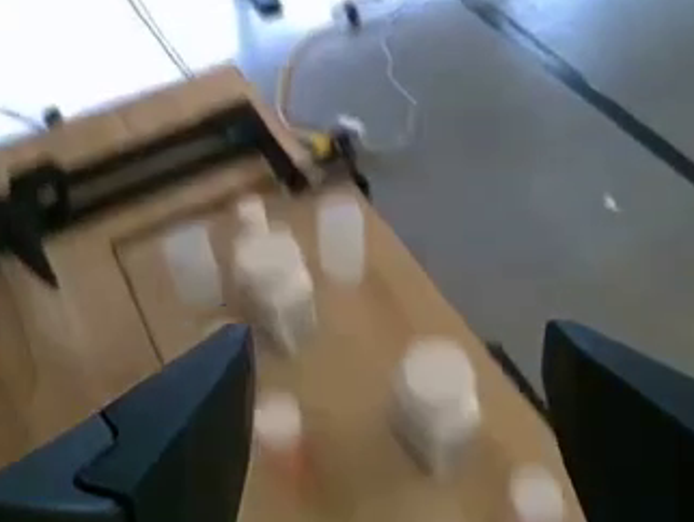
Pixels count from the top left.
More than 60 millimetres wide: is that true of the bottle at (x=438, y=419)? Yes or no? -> No
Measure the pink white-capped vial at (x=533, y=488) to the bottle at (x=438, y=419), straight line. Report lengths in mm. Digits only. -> 59
